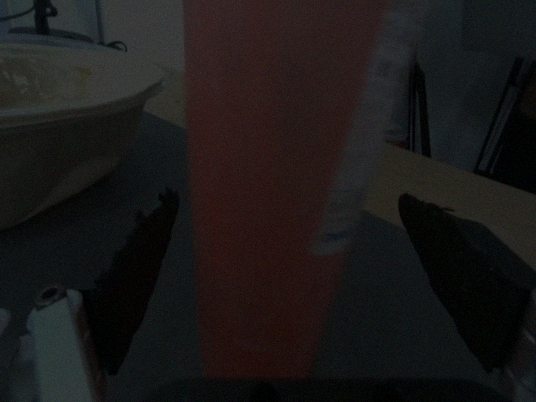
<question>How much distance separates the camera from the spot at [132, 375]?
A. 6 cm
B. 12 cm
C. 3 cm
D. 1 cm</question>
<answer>B. 12 cm</answer>
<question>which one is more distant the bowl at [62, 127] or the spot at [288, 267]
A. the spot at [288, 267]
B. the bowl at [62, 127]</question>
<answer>B. the bowl at [62, 127]</answer>
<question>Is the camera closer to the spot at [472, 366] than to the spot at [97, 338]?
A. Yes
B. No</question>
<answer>B. No</answer>
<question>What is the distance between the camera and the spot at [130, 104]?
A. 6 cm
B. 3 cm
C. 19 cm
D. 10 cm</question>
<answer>C. 19 cm</answer>
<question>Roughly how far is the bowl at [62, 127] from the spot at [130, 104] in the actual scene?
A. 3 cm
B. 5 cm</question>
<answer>B. 5 cm</answer>
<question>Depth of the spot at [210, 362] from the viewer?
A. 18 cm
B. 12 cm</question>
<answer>B. 12 cm</answer>
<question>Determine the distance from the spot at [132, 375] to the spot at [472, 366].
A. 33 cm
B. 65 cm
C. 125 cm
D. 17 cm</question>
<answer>D. 17 cm</answer>
